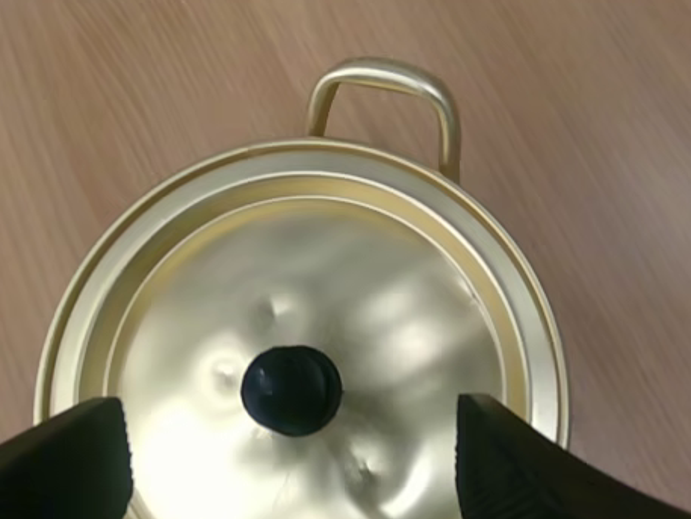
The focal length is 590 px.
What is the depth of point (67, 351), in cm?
20.1
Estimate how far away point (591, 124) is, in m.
0.277
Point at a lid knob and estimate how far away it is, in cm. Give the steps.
Position in the image: (292, 391)
Edges: (291, 347), (291, 436)
Size in pixels = 436 - 347 = 89 px
Physical size ≈ 2.5 cm
Distance = focal length * physical size / size in pixels = 590 * 2.5 / 89 = 16.6 cm
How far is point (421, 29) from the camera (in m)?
0.299
